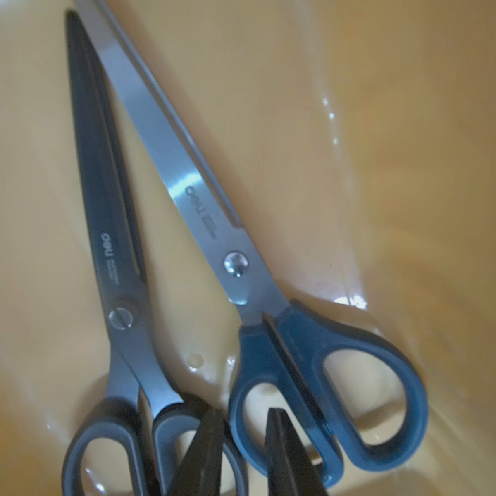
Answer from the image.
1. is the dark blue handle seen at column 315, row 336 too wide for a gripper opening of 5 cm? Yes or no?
No
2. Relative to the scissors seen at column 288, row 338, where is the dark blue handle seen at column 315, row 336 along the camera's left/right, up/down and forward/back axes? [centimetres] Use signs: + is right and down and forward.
0.9, -0.1, -0.1
